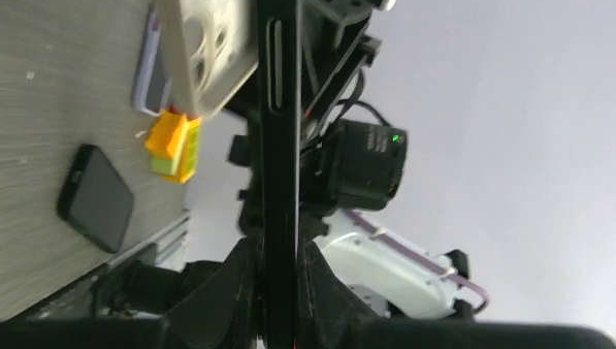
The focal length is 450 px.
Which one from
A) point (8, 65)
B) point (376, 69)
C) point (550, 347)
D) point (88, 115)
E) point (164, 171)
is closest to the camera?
point (550, 347)

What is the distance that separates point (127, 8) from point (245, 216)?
0.250 m

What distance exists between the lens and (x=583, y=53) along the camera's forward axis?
0.860 meters

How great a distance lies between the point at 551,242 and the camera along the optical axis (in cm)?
89.9

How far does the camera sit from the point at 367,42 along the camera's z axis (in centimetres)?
28.2

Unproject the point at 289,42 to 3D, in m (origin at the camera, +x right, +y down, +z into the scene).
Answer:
(-0.004, -0.025, 0.085)

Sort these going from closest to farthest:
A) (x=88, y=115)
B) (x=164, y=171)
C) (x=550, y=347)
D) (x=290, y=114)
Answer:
(x=550, y=347)
(x=290, y=114)
(x=88, y=115)
(x=164, y=171)

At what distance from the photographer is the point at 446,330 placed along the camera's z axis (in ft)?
0.112

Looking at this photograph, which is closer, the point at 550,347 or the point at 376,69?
the point at 550,347

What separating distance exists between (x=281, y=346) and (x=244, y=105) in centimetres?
15.7

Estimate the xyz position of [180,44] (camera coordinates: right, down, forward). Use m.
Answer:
(-0.040, -0.040, 0.136)

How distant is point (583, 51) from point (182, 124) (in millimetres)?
747

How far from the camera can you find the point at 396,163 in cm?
32.7

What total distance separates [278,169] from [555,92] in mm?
916

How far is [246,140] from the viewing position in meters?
0.361

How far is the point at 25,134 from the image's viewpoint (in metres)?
0.313

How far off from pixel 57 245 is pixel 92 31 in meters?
0.194

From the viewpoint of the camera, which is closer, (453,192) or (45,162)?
(45,162)

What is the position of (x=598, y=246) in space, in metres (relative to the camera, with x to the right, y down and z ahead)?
(0.570, 0.141, 0.902)

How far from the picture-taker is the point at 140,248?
2.047ft

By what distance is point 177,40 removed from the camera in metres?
0.135

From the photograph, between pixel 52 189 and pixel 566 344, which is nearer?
pixel 566 344

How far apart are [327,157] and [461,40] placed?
0.633 m
